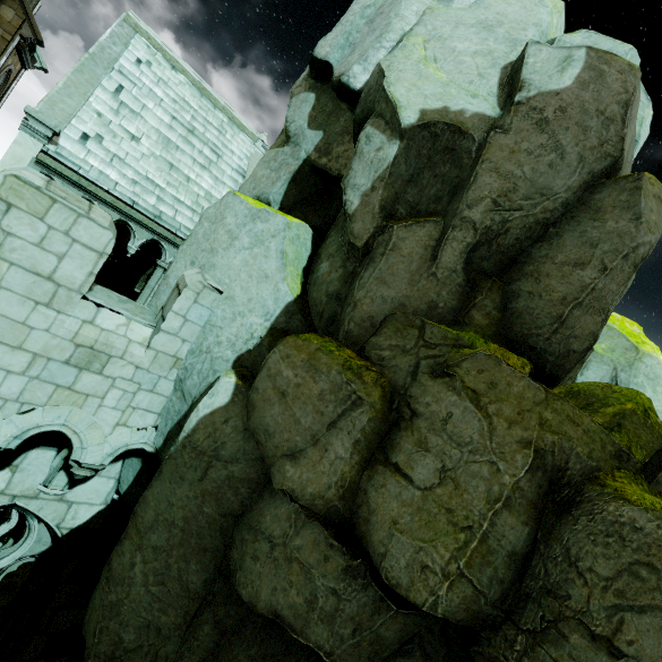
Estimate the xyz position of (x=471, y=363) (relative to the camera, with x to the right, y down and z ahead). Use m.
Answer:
(1.77, 0.41, 4.51)

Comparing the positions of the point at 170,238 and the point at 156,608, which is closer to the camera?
the point at 156,608

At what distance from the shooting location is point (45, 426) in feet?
17.3

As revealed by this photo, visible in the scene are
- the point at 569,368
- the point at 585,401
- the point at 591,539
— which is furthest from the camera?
the point at 569,368

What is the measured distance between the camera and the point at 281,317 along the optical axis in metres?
6.04

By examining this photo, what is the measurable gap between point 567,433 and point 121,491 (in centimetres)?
723

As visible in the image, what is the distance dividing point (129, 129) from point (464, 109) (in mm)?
10609

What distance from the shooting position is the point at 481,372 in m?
4.35

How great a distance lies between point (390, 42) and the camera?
25.2 ft

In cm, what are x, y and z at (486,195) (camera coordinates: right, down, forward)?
(237, -206, 546)

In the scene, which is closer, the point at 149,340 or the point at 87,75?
the point at 149,340

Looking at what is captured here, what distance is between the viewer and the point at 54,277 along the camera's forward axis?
15.8ft

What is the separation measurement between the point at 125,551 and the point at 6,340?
11.6ft

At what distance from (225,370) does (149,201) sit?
7957 mm

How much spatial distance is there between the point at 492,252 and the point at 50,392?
6841 mm

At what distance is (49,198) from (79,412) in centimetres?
298

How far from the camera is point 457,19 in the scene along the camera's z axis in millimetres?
6854

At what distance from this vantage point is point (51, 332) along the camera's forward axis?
497 cm

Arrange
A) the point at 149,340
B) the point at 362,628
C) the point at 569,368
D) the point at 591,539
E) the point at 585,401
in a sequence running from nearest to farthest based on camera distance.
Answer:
the point at 591,539 < the point at 362,628 < the point at 585,401 < the point at 569,368 < the point at 149,340

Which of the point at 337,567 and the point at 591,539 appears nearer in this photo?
the point at 591,539

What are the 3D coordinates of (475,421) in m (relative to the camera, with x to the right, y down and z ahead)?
(1.59, 0.99, 3.93)

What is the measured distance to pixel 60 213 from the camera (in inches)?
184

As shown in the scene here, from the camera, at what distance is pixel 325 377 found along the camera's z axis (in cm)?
506
